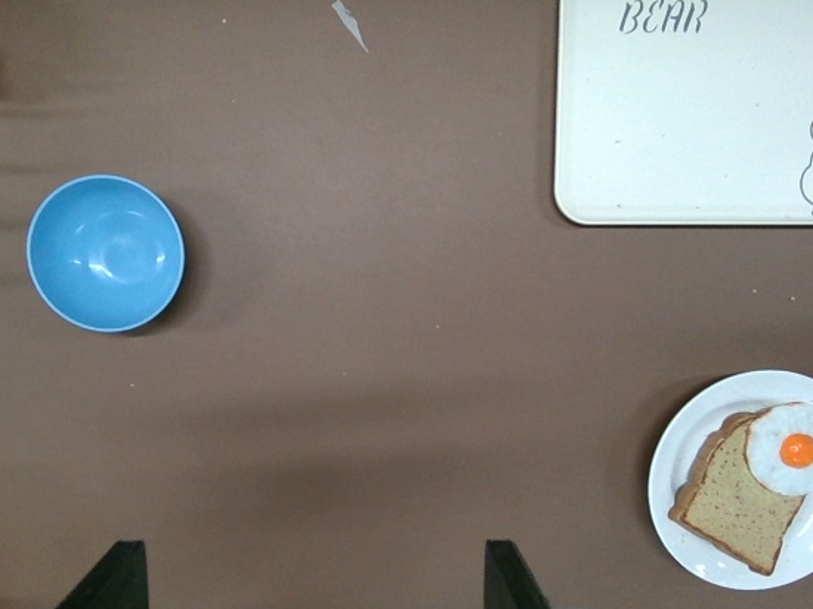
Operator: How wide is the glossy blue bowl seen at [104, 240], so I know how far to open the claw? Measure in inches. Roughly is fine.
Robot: 5 inches
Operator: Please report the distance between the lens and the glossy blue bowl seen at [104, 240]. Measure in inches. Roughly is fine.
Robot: 21 inches
